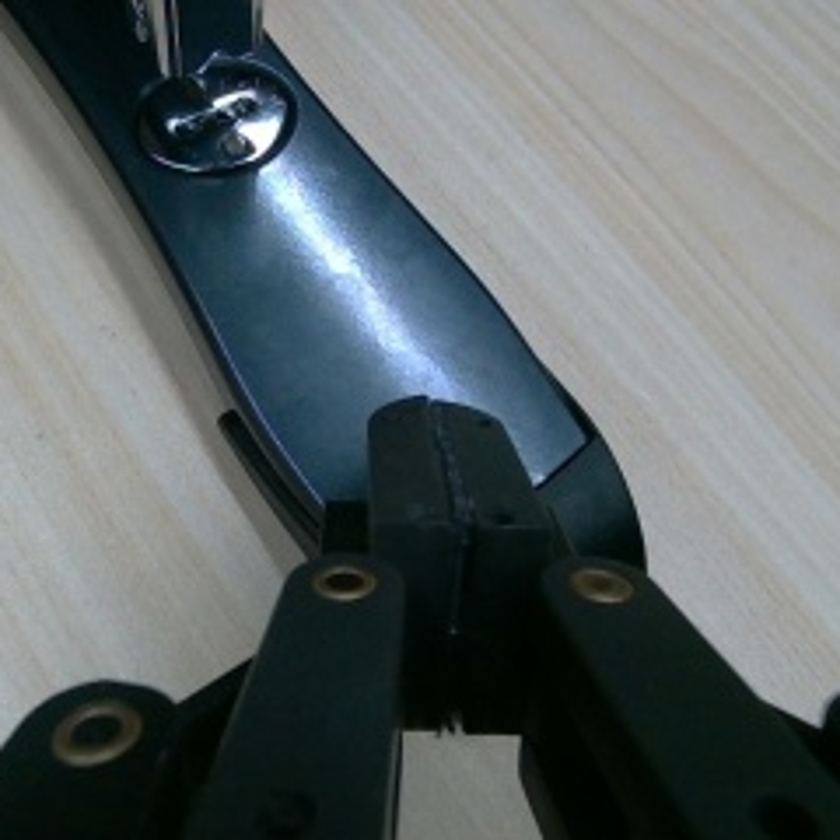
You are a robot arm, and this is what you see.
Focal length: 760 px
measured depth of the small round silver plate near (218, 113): 13 centimeters
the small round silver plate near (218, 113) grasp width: 3 centimeters
